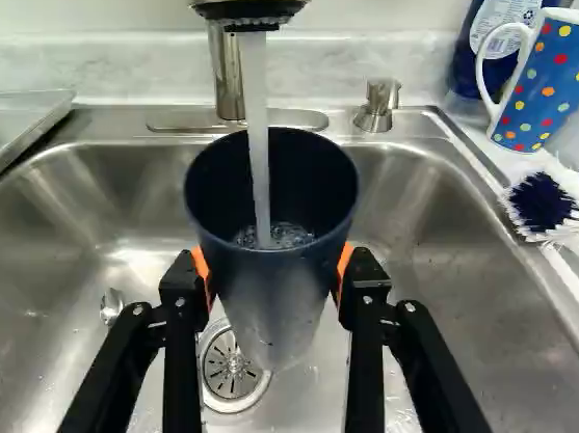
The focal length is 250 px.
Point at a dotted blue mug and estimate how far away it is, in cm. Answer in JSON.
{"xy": [549, 84], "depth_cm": 22.6}
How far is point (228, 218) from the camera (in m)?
0.144
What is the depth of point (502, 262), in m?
0.194
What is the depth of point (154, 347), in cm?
11.1
